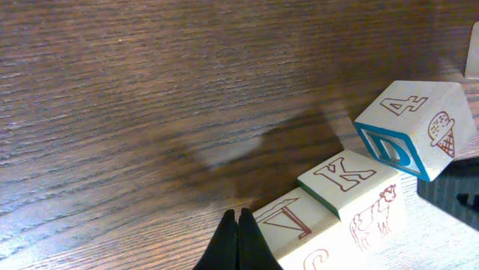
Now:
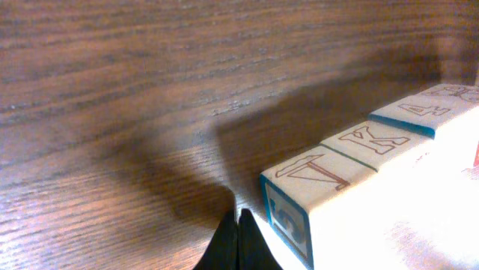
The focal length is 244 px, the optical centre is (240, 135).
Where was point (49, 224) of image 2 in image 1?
out of view
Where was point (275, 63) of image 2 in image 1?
[152, 168]
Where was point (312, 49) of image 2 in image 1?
[193, 150]
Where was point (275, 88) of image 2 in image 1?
[157, 189]
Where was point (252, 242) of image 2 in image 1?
on the gripper
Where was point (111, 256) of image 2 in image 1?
out of view
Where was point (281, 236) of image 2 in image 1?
out of view
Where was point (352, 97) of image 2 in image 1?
[253, 183]
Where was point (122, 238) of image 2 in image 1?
out of view
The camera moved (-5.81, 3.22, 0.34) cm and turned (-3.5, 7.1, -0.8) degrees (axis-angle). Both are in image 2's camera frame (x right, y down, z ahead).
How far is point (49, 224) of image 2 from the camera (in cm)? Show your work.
Match in image 1: out of view, so can't triangulate
Estimated depth ≈ 7.0 cm
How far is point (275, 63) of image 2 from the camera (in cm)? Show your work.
Match in image 1: (152, 168)
Lens distortion: small
With the camera's turn undone = (152, 168) rotated by (3.5, -7.1, 0.8) degrees = (116, 153)
Parallax in x = 116 - 275 = -159 px
Pixels from centre = 116 - 240 = -124 px
Depth = (focal length · move right - pixels from centre · move ahead) / parallax = (244 · (-5.81) - (-124) · 0.34) / (-159) = (-1417.64 - (-42.16)) / (-159) = -1375.48 / (-159) = 8.7 cm
